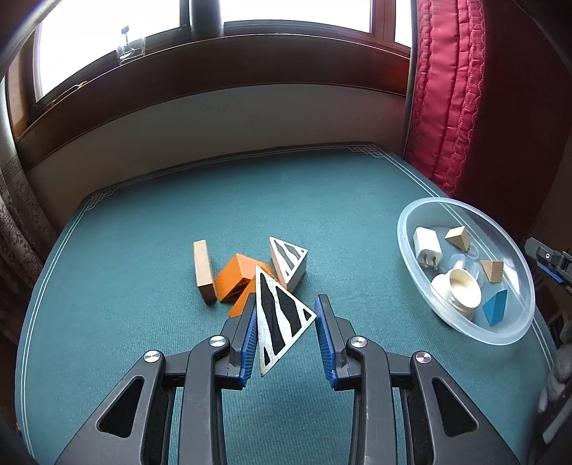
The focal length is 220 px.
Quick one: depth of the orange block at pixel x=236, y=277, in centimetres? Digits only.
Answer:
19.0
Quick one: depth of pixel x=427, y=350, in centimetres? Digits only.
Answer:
15.2
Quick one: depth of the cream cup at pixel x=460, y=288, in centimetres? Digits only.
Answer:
17.5
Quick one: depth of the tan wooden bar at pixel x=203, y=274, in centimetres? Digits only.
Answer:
18.9
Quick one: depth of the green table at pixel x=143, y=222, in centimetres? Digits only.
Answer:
29.0
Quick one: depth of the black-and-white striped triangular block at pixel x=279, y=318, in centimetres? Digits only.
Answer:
9.9
